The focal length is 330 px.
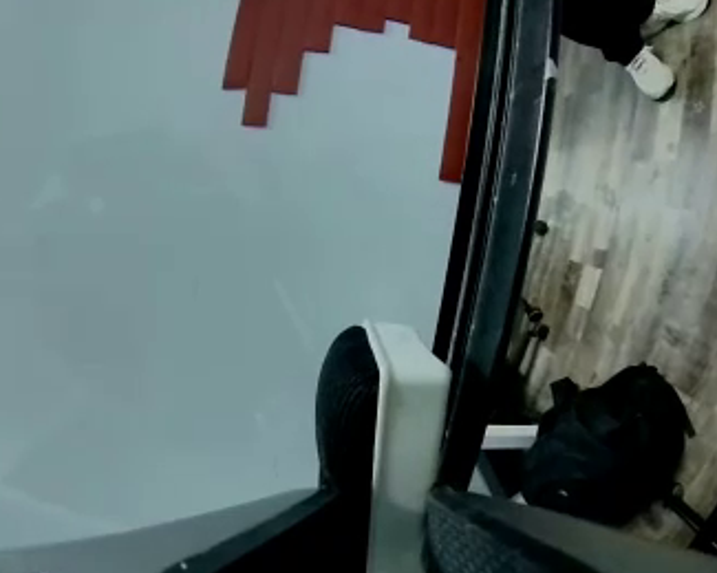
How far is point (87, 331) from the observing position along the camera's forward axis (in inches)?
5.03

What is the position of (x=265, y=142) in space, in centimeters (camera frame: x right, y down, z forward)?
(-3.4, -5.4, 12.0)

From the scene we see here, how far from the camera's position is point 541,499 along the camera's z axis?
58.4 cm

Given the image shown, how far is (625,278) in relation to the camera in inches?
31.98

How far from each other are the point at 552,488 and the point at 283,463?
710mm

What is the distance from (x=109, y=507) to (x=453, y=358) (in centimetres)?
21.0

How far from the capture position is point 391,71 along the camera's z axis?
118 mm

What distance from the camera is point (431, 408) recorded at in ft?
0.296

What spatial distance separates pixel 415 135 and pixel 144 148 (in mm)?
104

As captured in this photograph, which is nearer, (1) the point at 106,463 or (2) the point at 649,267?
(1) the point at 106,463

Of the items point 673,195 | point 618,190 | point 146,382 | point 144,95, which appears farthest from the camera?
point 618,190

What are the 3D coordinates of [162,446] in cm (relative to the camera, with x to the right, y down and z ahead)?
(-9.8, 7.5, 14.0)

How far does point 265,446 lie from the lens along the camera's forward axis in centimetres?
14.3

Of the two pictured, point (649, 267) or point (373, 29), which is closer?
point (373, 29)

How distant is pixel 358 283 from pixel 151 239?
0.084m

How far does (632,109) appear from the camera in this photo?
0.806 m

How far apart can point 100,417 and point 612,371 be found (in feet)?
3.680

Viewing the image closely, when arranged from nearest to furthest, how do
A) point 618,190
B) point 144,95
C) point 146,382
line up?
1. point 144,95
2. point 146,382
3. point 618,190

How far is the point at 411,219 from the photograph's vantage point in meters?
0.128

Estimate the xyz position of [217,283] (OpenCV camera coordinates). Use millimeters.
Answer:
(-56, -2, 128)

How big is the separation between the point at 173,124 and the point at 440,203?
10.7cm

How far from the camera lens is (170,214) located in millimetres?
123
